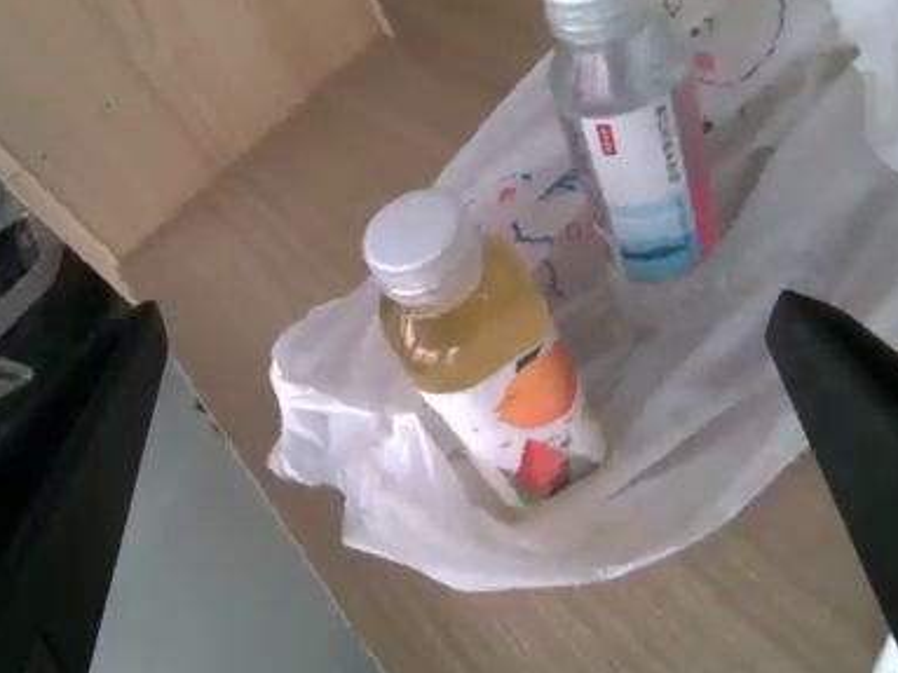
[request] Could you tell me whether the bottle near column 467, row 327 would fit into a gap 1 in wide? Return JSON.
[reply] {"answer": false}
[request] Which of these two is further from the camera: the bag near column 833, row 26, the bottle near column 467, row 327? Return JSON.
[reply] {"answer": "bag"}
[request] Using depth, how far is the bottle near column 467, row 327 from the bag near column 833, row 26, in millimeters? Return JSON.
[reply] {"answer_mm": 268}
